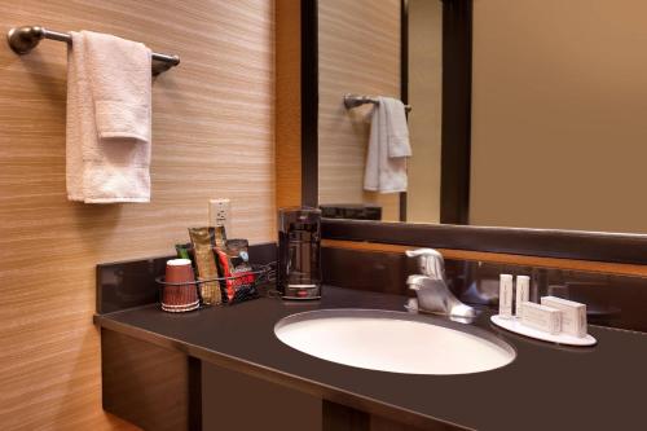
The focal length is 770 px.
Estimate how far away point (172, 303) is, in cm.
164.9
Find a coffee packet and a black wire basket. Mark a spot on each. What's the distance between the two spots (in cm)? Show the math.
Coffee packet: at (206, 263), depth ≈ 172.0 cm
Black wire basket: at (216, 289), depth ≈ 171.7 cm
Gap across the image ≈ 6.2 cm
Depth gap = 172.0 - 171.7 = 0.3 cm
Total distance = √(gap across the image² + depth gap²) = √(6.2² + 0.3²) = 6.2 cm
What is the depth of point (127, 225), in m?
1.672
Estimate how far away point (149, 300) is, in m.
1.710
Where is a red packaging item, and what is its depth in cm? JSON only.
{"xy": [236, 272], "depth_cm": 173.8}
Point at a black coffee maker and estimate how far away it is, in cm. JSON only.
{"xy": [299, 253], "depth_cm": 180.9}
